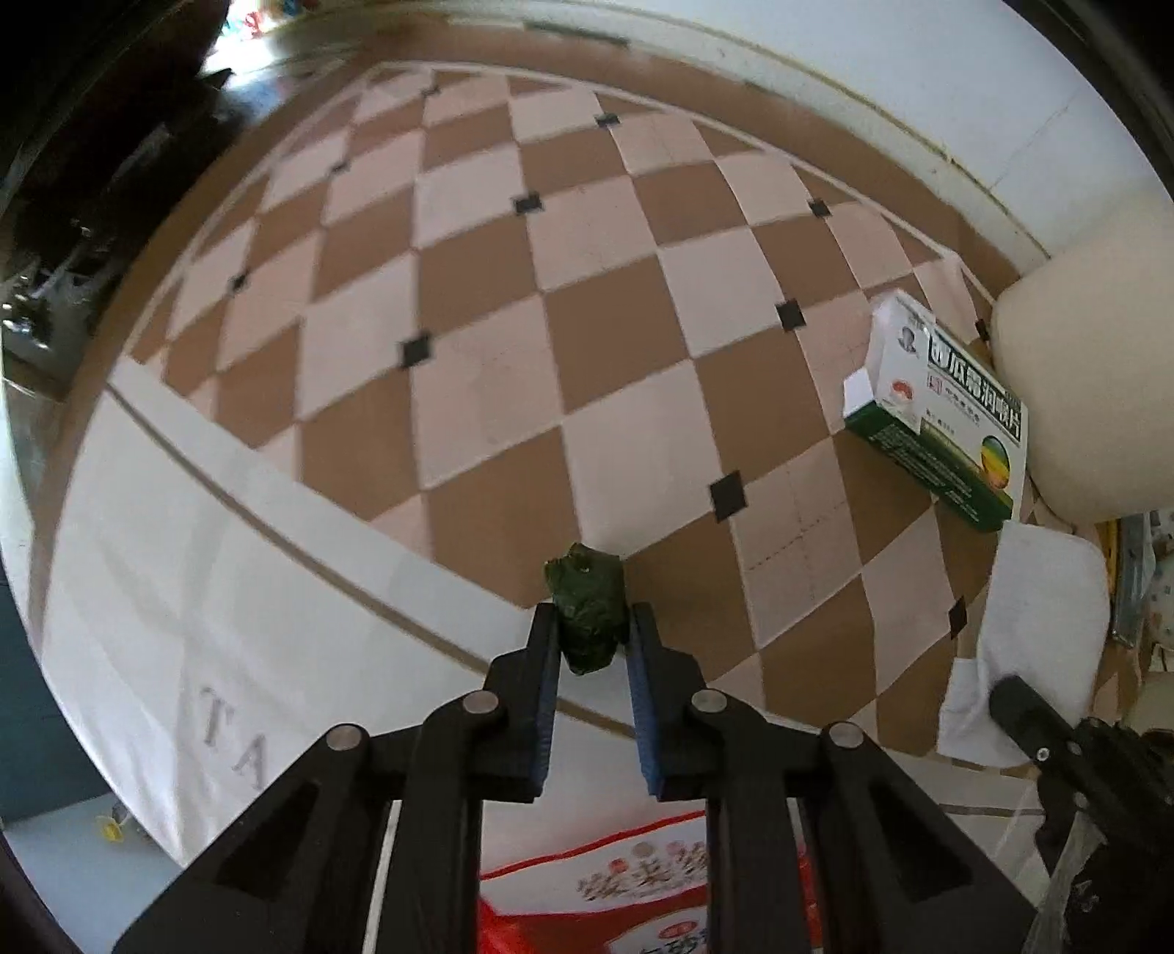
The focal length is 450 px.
### Could a parallel gripper set to 4 centimeters close around the small crumpled dark green scrap located at column 588, row 602? True or false?
True.

### What is the length of the small crumpled dark green scrap located at column 588, row 602 at its widest or tallest, whichever is longer?
3.7 centimeters.

### Please report the distance between the lens and the broad white sheet located at column 221, row 610.
12.9 centimeters.

